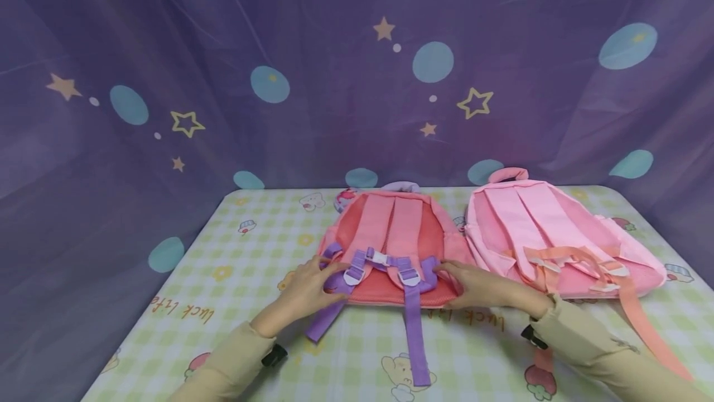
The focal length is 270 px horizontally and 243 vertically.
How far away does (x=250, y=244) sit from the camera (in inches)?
23.59

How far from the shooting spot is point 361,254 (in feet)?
1.665

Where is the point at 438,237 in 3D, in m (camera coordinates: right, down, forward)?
(0.148, 0.080, 0.533)

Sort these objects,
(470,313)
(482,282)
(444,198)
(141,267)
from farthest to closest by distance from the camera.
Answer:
1. (444,198)
2. (141,267)
3. (470,313)
4. (482,282)

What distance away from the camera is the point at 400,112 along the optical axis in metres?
0.552

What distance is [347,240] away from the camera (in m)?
0.535

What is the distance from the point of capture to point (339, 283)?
17.90 inches

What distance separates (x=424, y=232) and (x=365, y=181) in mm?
236

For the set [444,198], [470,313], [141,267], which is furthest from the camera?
[444,198]

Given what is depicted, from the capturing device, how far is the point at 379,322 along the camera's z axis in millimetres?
448

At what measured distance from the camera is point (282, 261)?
56.3 cm

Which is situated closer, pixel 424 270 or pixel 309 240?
pixel 424 270

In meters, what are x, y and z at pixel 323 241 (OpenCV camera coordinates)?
(-0.084, 0.093, 0.546)

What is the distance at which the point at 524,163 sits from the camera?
625mm

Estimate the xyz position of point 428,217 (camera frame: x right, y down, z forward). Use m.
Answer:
(0.139, 0.040, 0.576)

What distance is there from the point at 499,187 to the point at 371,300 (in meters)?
0.403

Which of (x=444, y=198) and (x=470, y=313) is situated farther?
(x=444, y=198)

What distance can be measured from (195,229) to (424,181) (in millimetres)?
580

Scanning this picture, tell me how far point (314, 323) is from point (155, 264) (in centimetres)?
34.8

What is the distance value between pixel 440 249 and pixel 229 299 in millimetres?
415

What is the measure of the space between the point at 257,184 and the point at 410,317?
1.784ft

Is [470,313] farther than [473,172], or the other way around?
[473,172]

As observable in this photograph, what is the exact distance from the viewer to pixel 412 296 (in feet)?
1.397
